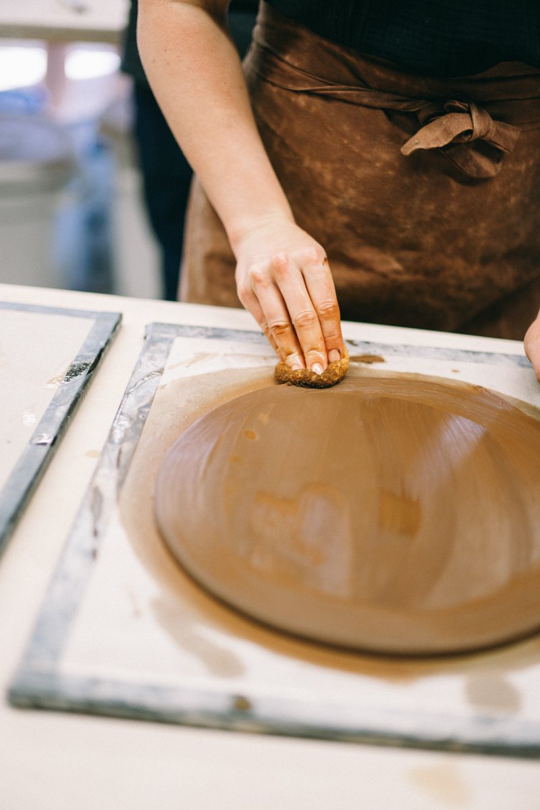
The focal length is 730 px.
(1) The apron knot at (464, 137) to the apron tie strap at (434, 116), how far (m)? Reply in plain English.
Solution: That's roughly 0.036 m.
(2) Would you say the apron tie strap at (434, 116) lies more than 0.3 m from where the camera is?
Solution: Yes.
(3) The apron knot vs the point at (160, 536): is the first one nearer the camera?
Solution: No.
(4) What's the camera's distance to the point at (124, 655) (m)? Reply in plain English.
Solution: Depth: 0.438 m.
